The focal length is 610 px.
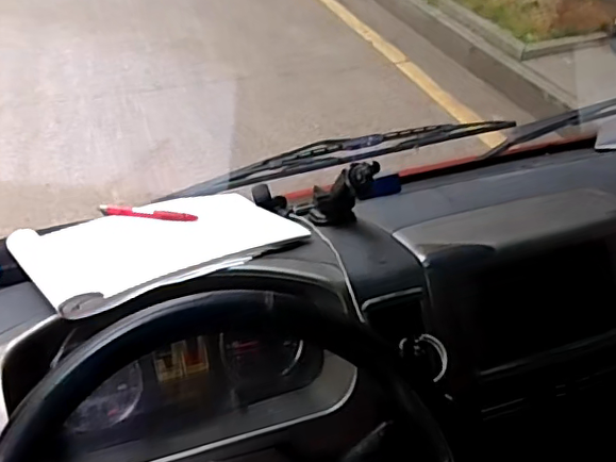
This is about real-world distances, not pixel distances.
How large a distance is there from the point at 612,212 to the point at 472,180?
0.727 ft

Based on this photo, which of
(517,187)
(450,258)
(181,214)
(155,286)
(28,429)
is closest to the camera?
(28,429)

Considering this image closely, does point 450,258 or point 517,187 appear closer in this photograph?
point 450,258

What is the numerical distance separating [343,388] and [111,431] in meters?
0.268

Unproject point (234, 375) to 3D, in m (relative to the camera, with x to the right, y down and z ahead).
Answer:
(-0.091, 0.178, 0.751)

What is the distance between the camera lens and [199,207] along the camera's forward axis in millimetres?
847

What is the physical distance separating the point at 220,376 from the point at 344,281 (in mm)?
206

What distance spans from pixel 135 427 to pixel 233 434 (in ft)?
0.376

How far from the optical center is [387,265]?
70.4 cm

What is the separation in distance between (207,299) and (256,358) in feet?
0.732

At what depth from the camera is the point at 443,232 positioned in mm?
902

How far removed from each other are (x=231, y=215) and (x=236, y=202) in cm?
4.4

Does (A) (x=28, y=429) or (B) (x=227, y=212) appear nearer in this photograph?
(A) (x=28, y=429)

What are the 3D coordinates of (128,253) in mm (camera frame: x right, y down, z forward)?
(-211, 27, 711)

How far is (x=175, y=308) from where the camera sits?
560 mm

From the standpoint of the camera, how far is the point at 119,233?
761mm

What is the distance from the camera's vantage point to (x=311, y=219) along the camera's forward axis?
83.6 cm

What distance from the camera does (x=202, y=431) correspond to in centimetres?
70.4

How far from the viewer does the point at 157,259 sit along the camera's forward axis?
0.696 m

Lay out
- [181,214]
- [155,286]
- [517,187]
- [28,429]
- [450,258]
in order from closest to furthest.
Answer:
[28,429]
[155,286]
[450,258]
[181,214]
[517,187]

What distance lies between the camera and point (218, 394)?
0.737 meters

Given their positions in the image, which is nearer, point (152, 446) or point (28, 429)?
point (28, 429)

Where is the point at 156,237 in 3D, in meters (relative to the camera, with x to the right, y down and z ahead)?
(-0.188, 0.009, 0.754)
